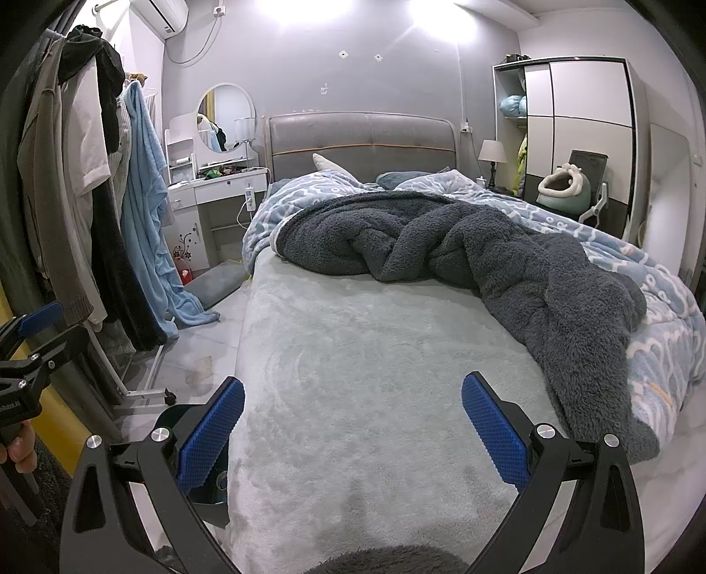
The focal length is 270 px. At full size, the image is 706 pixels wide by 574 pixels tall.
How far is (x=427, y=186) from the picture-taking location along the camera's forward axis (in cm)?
163.1

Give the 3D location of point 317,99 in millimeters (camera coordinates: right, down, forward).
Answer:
(-263, -1487, 1630)

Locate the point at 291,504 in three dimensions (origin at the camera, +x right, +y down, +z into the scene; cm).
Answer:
(-5.5, 18.7, 18.7)

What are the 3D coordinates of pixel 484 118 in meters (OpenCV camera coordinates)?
(1.286, -1.736, 1.991)

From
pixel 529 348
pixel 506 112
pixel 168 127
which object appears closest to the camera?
pixel 529 348

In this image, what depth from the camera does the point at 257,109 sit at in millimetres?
1548

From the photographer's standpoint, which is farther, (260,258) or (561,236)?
(260,258)

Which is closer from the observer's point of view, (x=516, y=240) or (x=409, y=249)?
(x=516, y=240)

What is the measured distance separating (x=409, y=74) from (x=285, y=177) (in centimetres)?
141.6

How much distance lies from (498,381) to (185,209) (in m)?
1.852

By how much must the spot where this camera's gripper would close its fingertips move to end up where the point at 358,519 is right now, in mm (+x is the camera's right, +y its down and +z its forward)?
(4, 153, 43)

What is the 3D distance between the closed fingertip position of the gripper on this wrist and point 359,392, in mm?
199

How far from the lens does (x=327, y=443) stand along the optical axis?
0.247m

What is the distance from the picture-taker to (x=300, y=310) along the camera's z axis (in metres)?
0.489

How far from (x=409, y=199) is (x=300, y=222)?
11.48 inches

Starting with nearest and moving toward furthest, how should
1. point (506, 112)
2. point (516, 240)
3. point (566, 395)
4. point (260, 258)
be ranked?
point (566, 395) → point (516, 240) → point (260, 258) → point (506, 112)

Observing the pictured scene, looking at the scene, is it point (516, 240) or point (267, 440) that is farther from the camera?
point (516, 240)

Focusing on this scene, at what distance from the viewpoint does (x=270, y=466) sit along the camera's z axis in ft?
0.741

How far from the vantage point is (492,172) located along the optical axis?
213.6cm

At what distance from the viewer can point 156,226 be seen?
3.134 feet

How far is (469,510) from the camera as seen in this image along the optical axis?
0.166 m

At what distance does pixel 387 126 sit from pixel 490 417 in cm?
215.5

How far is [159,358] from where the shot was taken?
999 millimetres

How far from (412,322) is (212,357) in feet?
3.076

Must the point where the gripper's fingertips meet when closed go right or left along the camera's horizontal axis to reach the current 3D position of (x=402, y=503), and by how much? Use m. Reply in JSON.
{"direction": "right", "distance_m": 0.043}

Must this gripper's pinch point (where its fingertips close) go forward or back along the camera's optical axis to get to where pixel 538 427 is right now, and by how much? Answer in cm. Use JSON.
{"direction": "back", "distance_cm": 6.6}

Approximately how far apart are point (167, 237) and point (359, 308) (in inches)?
65.36
